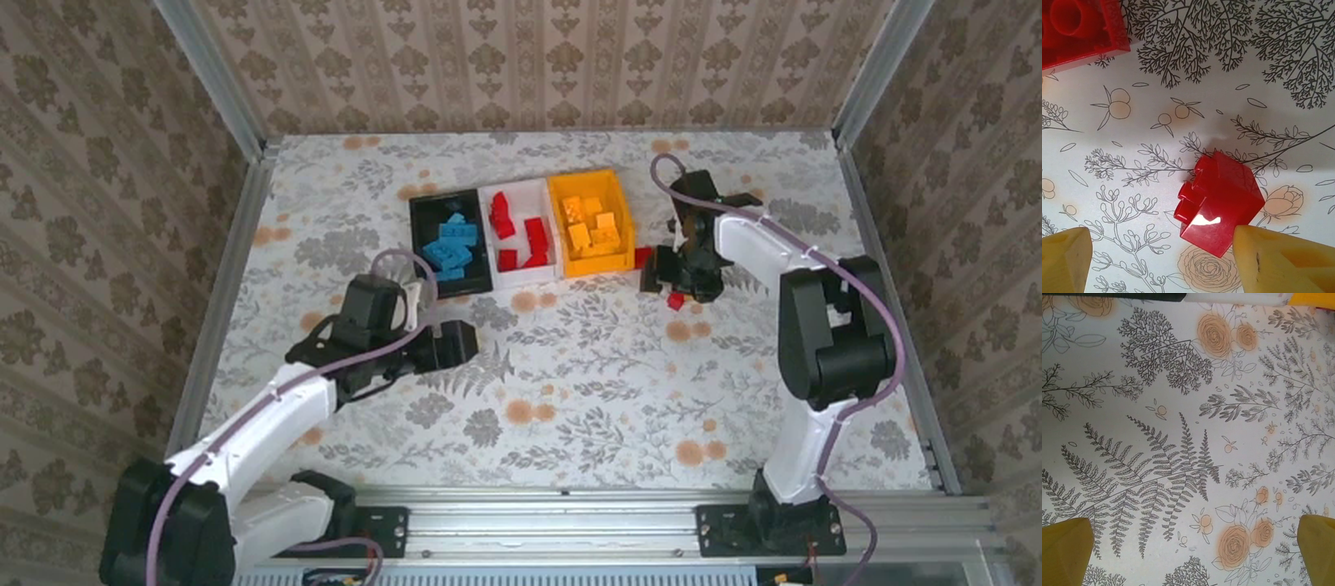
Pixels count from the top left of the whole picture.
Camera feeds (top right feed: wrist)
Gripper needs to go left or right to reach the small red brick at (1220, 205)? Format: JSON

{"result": "right"}

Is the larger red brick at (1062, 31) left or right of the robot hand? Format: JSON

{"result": "left"}

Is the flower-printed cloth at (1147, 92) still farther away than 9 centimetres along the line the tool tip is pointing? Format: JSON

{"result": false}

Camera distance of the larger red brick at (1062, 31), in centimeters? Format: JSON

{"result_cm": 9}

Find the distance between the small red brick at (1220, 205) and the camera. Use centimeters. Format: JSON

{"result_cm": 9}

